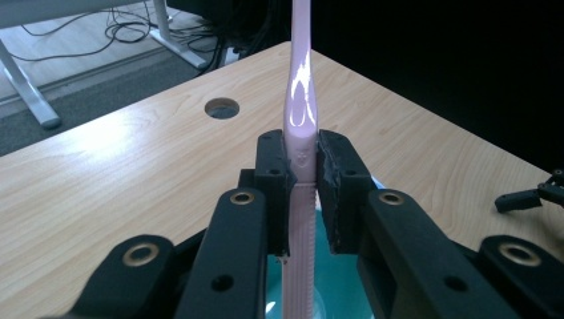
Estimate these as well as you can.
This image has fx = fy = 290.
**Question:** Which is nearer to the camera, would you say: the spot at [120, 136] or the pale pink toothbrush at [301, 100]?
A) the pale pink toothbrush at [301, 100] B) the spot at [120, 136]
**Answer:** A

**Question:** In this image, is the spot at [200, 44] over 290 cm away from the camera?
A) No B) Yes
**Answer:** A

